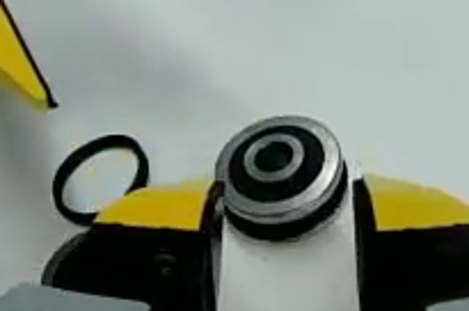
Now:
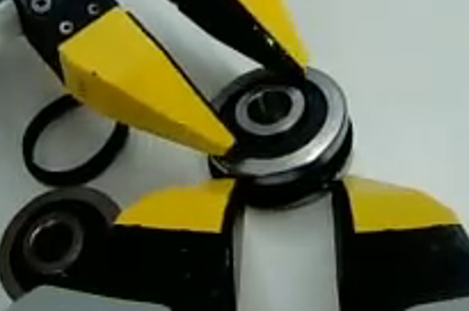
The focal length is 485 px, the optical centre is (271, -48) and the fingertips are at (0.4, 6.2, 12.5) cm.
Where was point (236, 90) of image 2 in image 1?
[245, 139]
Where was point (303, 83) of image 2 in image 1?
[303, 134]
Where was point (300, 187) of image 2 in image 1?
[303, 223]
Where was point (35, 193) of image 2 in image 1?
[69, 233]
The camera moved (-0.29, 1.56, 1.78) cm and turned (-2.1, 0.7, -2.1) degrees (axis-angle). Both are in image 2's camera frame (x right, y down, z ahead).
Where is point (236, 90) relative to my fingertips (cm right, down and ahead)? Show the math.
Same point in image 1: (245, 139)
Lens distortion: too large to triangulate
Depth by eye ~ 13.8 cm
Right of the camera = (x - centre x) * depth / focal length = (236 - 271) * 13.8 / 485 = -1.0 cm
Down from the camera = (y - centre y) * depth / focal length = (90 - (-48)) * 13.8 / 485 = 3.9 cm
Offset = (right, down, depth) - fingertips = (-1.0, 3.9, 13.8) - (0.4, 6.2, 12.5) = (-1.4, -2.3, 1.3) cm
Between the fingers? no
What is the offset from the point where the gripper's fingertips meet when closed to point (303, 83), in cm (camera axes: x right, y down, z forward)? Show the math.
Same point in image 1: (303, 134)
Lens distortion: too large to triangulate
Depth by eye ~ 13.4 cm
Right of the camera = (x - centre x) * depth / focal length = (303 - 271) * 13.4 / 485 = 0.9 cm
Down from the camera = (y - centre y) * depth / focal length = (83 - (-48)) * 13.4 / 485 = 3.6 cm
Offset = (right, down, depth) - fingertips = (0.9, 3.6, 13.4) - (0.4, 6.2, 12.5) = (0.5, -2.6, 0.9) cm
Between the fingers? no
